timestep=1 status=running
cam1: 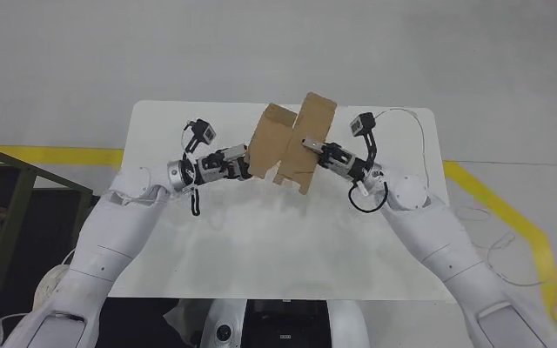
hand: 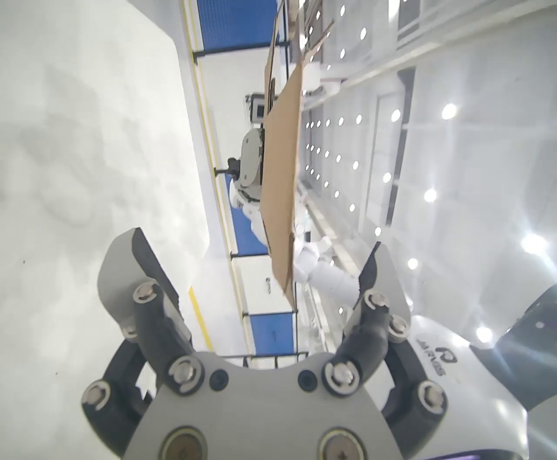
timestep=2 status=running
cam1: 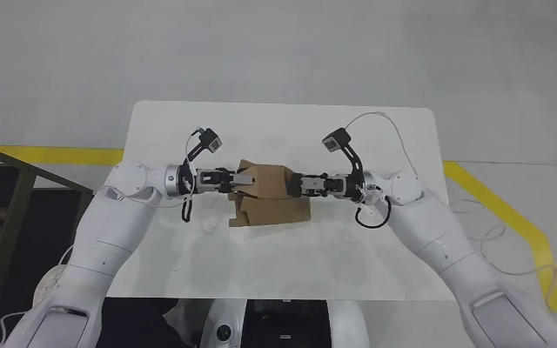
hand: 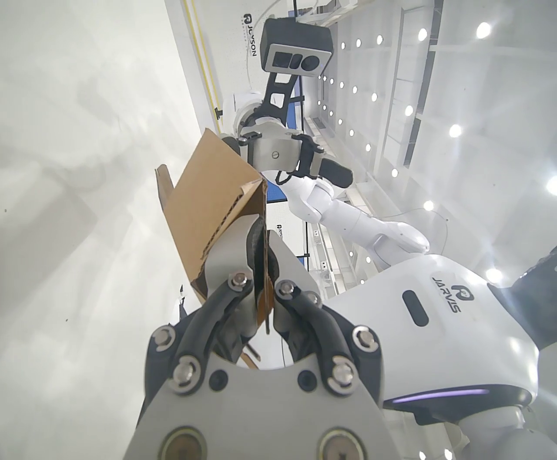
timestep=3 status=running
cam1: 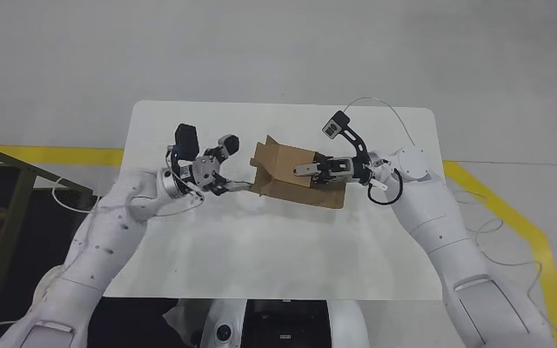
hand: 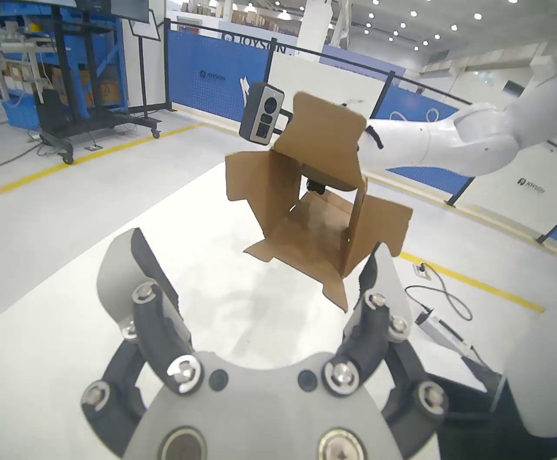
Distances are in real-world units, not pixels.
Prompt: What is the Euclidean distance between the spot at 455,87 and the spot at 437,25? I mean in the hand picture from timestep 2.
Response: about 1.17 meters

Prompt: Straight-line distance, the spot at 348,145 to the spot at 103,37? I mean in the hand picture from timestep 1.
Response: about 6.69 meters

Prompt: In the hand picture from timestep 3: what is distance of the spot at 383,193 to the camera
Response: about 2.52 meters

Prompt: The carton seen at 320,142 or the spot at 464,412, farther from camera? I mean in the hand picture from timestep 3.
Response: the spot at 464,412

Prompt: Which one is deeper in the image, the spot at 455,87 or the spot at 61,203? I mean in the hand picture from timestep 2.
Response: the spot at 455,87

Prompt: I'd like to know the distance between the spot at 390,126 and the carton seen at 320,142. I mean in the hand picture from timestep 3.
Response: about 0.32 meters

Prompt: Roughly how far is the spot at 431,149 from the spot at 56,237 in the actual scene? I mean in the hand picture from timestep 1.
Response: about 5.05 meters

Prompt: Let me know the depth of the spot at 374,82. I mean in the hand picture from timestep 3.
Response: about 2.26 meters

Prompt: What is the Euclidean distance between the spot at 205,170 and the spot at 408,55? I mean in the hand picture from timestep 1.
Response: about 4.18 meters

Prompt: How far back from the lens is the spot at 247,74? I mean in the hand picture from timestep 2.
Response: about 2.45 meters

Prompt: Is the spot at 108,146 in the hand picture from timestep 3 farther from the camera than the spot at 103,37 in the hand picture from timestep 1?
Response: yes

